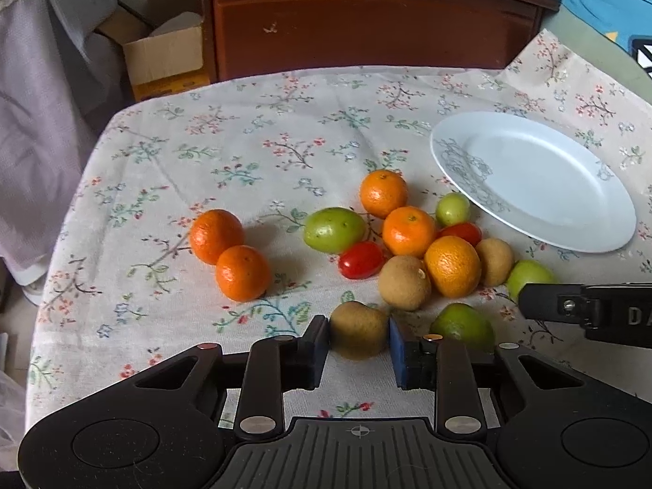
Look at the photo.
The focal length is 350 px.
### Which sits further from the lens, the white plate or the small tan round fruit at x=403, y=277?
The white plate.

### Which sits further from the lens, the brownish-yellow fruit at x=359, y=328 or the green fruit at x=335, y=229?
The green fruit.

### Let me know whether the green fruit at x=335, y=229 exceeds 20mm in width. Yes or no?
Yes.

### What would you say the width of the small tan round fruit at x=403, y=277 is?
27mm.

